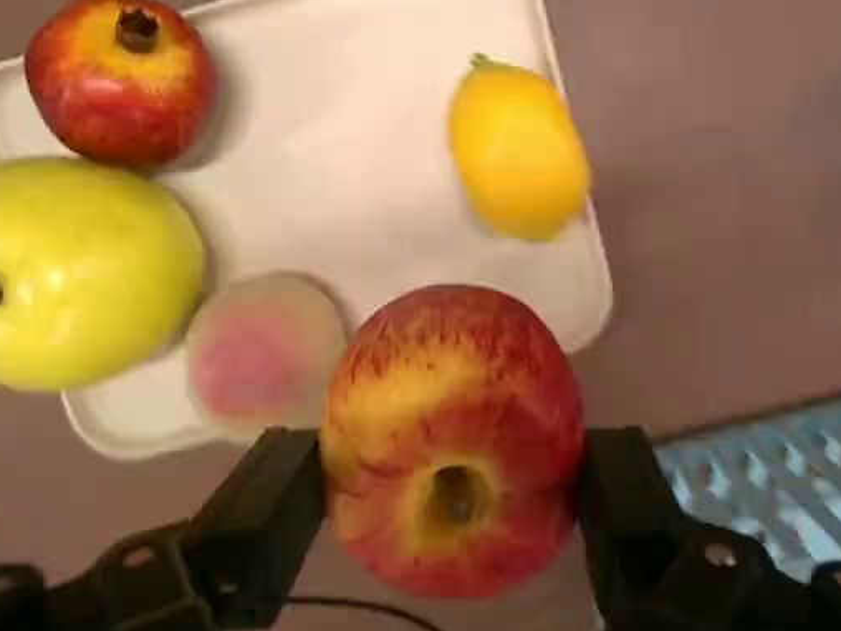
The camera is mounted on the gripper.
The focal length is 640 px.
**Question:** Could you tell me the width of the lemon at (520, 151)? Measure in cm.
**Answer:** 5.7 cm

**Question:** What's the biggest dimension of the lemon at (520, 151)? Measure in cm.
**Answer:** 9.5 cm

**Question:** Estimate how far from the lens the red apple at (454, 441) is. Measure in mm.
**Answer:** 122 mm

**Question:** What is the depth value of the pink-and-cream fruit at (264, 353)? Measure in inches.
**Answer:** 11.4 in

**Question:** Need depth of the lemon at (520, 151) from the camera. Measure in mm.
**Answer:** 279 mm

